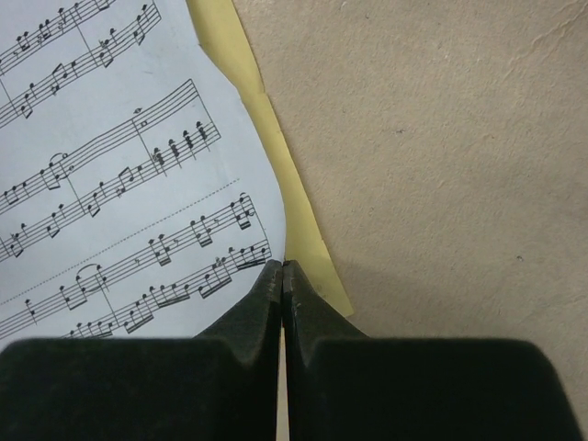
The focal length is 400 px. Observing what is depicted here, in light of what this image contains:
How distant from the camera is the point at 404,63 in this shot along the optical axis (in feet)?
0.53

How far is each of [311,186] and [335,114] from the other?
0.03 meters

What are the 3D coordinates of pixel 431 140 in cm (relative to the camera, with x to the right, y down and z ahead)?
(5.5, -3.2, 16.2)

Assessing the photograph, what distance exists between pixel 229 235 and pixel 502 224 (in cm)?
11.2

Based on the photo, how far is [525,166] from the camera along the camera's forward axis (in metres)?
0.16

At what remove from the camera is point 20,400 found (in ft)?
0.10

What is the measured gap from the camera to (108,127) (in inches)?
6.73

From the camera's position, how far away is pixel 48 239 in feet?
0.59

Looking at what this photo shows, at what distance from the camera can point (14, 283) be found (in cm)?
18.4

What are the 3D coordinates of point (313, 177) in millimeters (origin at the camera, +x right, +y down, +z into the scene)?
(8, -18, 169)

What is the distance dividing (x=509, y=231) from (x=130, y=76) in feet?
0.56

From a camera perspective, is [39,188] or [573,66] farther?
[39,188]

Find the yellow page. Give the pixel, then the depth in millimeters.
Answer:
(294, 202), 170 millimeters

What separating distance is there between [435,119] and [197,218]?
0.10 meters

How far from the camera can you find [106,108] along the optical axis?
17.0 centimetres

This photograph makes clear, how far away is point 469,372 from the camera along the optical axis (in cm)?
3.2

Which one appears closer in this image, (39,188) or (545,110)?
(545,110)
